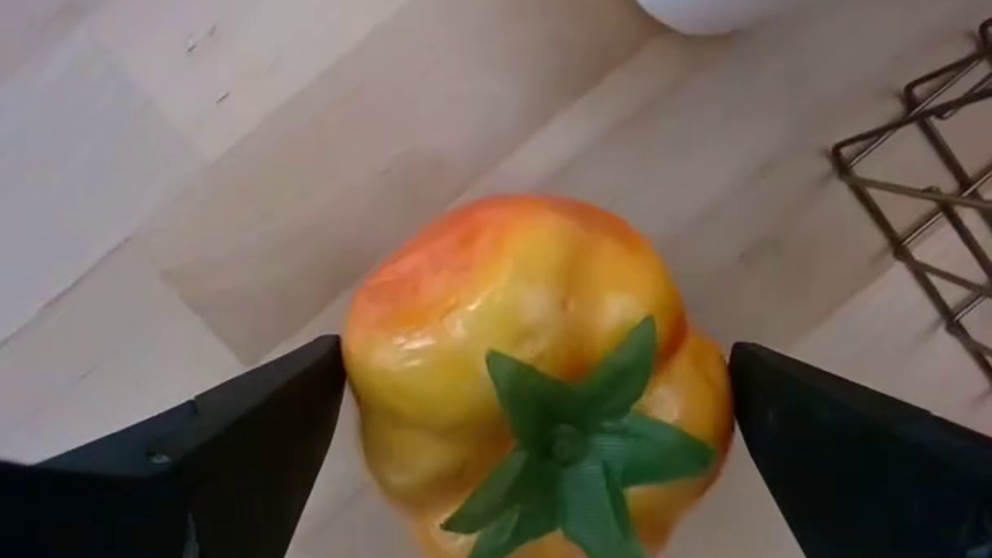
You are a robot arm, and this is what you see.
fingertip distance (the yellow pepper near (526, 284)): 3.1 centimetres
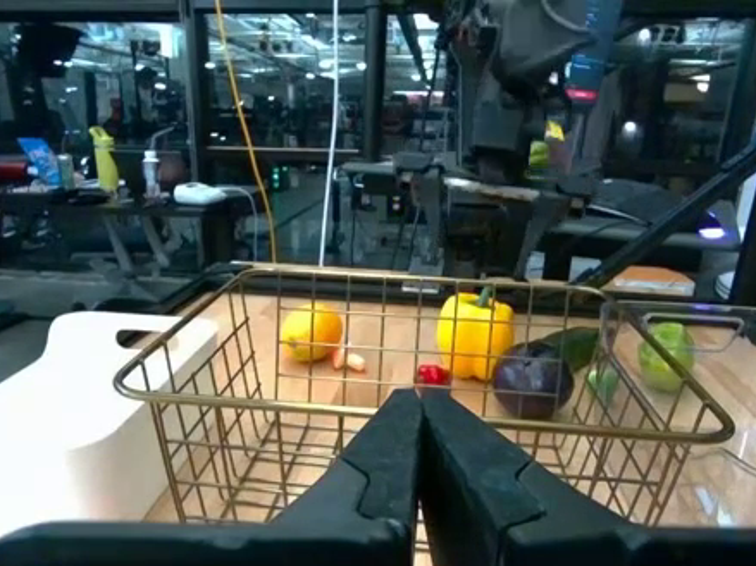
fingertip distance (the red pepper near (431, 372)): 41.2 centimetres
